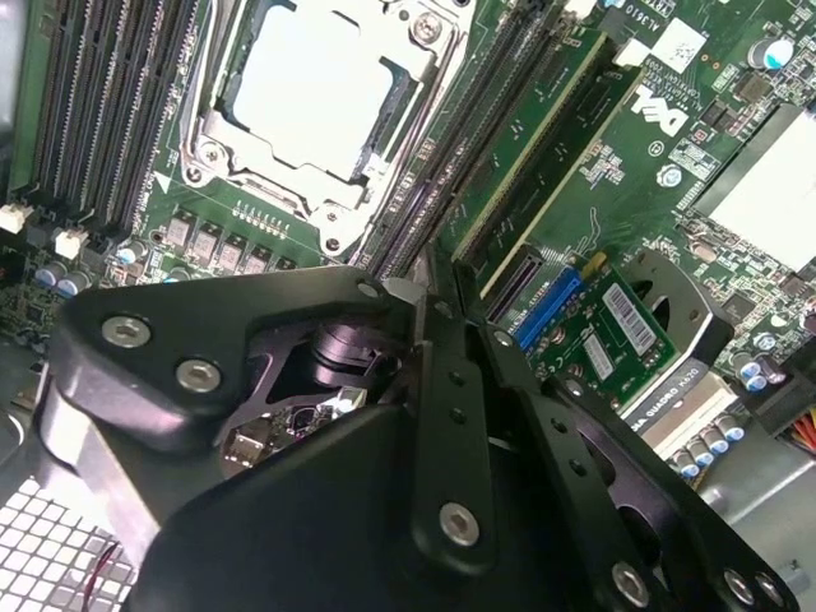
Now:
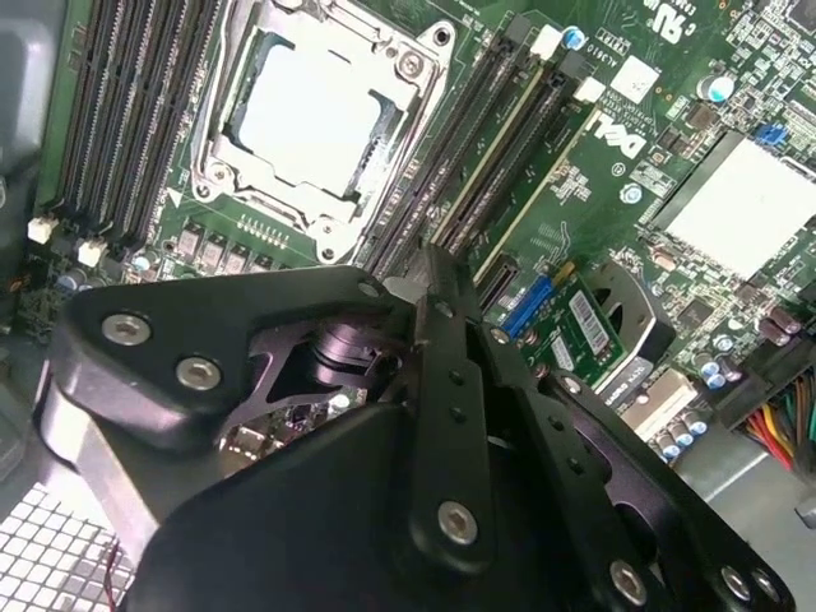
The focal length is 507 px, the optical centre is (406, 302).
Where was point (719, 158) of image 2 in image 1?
[772, 135]
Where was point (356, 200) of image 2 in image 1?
[364, 184]
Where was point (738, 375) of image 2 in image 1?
[782, 377]
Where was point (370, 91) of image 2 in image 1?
[381, 58]
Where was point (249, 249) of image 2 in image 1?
[245, 239]
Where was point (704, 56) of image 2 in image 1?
[758, 18]
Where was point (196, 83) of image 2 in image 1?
[185, 52]
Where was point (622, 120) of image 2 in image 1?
[663, 92]
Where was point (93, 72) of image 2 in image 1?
[68, 38]
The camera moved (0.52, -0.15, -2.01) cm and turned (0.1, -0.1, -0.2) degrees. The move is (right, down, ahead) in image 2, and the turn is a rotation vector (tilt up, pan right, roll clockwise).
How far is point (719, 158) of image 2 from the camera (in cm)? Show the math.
Same point in image 1: (772, 135)
Lens distortion: small
Without the rotation = (772, 135) rotated by (-0.1, 0.1, 0.2) degrees = (774, 137)
Parallax in x = 774 - 719 = 55 px
Pixels from centre = 774 - 406 = 368 px
Depth = (focal length * move right - pixels from centre * move ahead) / parallax = (507 * 0.52 - 368 * (-2.01)) / 55 = (263.64 - (-739.68)) / 55 = 1003.32 / 55 = 18.2 cm
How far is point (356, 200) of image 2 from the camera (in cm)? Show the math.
Same point in image 1: (364, 184)
Lens distortion: small
Without the rotation = (364, 184) rotated by (-0.1, 0.1, 0.2) degrees = (365, 185)
Parallax in y = 185 - 200 = -15 px
Pixels from centre = 185 - 302 = -117 px
Depth = (focal length * move down - pixels from centre * move ahead) / parallax = (507 * (-0.15) - (-117) * (-2.01)) / (-15) = (-76.05 - 235.17) / (-15) = -311.22 / (-15) = 20.7 cm
